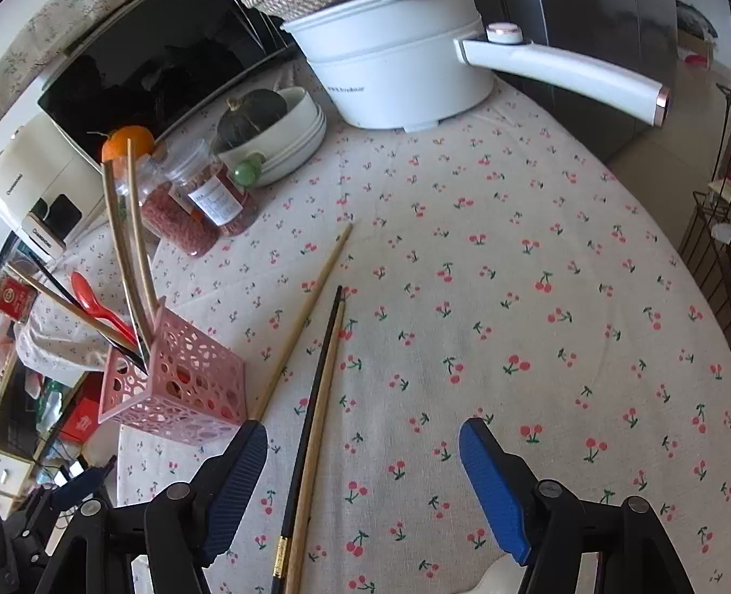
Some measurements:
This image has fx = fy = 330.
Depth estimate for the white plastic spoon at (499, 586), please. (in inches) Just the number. 5
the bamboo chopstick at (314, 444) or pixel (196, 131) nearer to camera bamboo chopstick at (314, 444)
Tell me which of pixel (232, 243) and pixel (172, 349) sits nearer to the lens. pixel (172, 349)
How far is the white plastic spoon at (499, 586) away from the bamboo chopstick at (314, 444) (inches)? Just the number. 6
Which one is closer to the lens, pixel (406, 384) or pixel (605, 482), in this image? pixel (605, 482)
